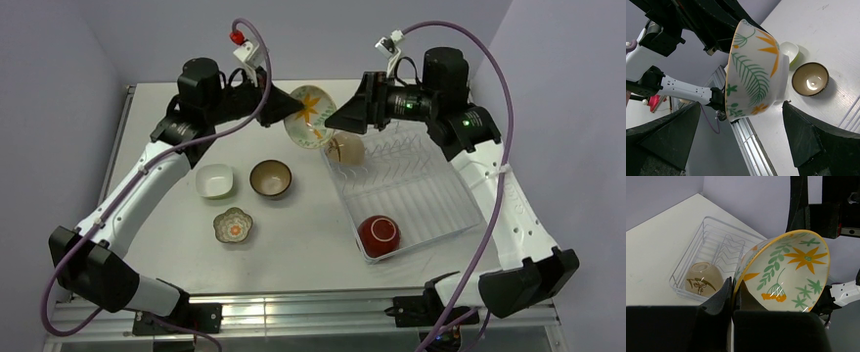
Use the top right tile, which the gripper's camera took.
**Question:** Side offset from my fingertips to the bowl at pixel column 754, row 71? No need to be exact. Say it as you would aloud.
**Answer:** twelve millimetres right

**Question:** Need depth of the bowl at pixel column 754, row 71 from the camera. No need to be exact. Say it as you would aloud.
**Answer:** one hundred twenty-four millimetres

